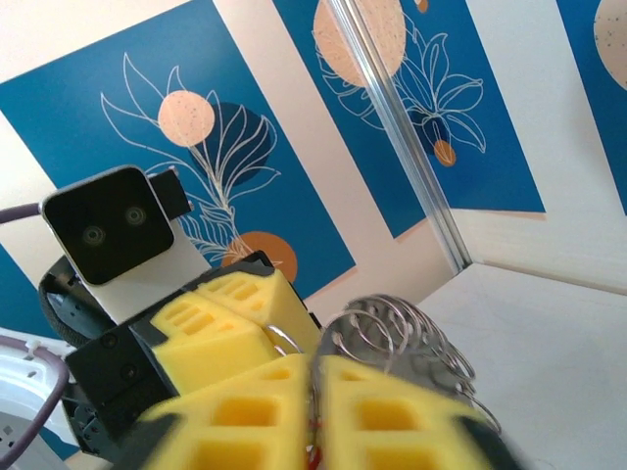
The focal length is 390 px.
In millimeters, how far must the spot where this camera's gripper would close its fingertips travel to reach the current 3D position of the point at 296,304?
39

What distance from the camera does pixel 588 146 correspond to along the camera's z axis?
518 millimetres

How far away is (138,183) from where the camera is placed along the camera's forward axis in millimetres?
165

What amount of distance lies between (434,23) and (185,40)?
0.445m

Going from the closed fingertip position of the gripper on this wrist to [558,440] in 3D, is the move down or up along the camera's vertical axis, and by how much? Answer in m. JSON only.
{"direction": "down", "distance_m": 0.200}

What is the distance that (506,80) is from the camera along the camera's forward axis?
572 mm

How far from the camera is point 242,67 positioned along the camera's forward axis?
0.746 m

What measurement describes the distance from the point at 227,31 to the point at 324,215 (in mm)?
407

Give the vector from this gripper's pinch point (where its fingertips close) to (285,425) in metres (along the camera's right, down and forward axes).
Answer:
(-0.006, -0.003, -0.032)

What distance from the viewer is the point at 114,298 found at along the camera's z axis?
16.2 cm

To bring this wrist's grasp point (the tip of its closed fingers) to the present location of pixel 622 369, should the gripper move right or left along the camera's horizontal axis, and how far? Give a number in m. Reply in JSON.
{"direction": "right", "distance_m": 0.382}

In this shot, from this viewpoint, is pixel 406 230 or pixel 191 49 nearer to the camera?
pixel 191 49

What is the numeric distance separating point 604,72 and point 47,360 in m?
0.652

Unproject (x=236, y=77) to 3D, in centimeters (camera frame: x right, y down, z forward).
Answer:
(-14.6, -30.5, 74.4)

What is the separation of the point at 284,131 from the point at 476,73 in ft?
1.198

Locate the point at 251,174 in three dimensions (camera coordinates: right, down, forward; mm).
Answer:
(-120, -120, 769)

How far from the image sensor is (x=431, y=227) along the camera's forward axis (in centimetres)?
90.9

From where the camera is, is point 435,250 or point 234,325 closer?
point 234,325

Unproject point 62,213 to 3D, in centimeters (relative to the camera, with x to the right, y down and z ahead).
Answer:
(-9.7, -0.8, 14.8)

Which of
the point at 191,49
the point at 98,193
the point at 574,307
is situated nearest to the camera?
the point at 98,193

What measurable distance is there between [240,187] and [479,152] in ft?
1.496

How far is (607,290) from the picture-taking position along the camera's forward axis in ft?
2.021

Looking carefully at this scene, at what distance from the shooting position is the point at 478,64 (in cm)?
59.9

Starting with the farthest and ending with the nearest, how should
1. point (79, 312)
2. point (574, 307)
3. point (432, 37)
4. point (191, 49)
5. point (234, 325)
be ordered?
point (191, 49)
point (432, 37)
point (574, 307)
point (79, 312)
point (234, 325)

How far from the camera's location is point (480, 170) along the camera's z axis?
2.381 ft

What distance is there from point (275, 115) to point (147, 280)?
0.659m

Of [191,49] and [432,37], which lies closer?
[432,37]
